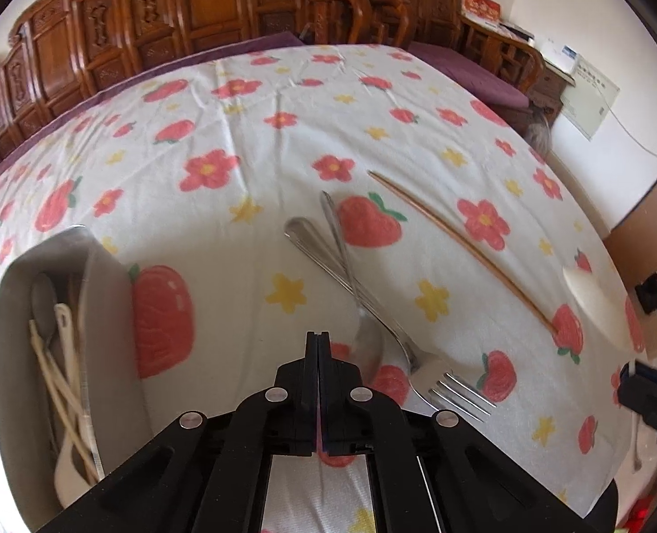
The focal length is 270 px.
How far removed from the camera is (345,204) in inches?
7.87

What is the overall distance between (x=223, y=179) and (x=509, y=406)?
0.896 feet

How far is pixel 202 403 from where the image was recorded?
0.413 ft

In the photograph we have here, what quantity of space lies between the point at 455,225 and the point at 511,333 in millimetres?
94

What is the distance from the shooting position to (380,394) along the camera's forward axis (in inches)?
3.10

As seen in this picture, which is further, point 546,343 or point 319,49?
point 319,49

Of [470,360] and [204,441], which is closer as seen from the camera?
[204,441]

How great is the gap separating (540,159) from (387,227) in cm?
30.7

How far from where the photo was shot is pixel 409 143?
0.249m

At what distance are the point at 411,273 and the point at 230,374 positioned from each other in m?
0.128

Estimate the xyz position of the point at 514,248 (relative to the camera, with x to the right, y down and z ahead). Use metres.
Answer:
(0.159, -0.016, 0.195)

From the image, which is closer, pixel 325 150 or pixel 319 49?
pixel 325 150

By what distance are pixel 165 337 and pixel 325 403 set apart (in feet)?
0.384

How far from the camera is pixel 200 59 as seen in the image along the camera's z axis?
643mm

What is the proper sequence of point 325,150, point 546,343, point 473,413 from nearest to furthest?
point 473,413, point 546,343, point 325,150

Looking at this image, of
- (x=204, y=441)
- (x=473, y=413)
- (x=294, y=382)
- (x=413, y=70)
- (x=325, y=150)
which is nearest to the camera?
(x=204, y=441)

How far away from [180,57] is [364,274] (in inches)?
43.61

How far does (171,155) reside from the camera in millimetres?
221

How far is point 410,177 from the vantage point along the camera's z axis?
0.725 feet

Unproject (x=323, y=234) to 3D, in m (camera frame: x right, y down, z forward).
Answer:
(-0.004, -0.021, 0.185)

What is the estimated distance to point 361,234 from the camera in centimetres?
18.7

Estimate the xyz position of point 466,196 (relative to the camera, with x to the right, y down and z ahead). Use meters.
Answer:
(0.124, -0.063, 0.218)

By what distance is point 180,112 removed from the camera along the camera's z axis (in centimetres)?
26.5
